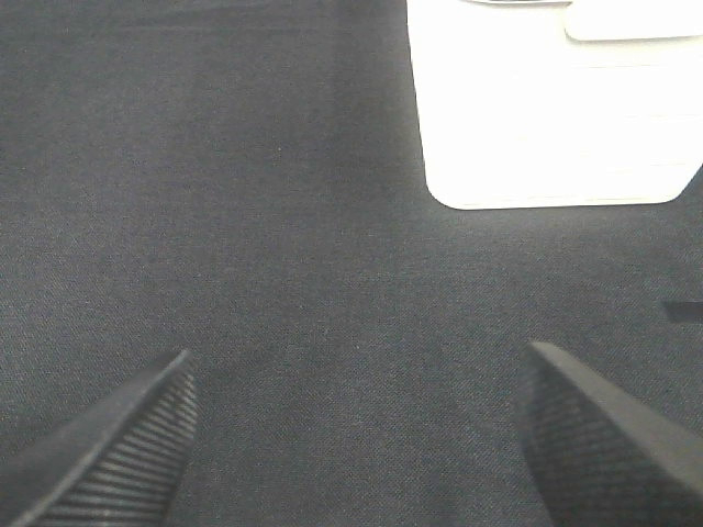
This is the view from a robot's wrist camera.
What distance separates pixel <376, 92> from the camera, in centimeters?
58.9 centimeters

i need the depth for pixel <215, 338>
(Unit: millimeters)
405 millimeters

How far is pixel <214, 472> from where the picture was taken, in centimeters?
34.5 centimeters

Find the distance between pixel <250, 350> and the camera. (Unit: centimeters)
39.8 centimeters

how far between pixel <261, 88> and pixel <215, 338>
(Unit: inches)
12.2 inches

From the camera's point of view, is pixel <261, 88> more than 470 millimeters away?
Yes

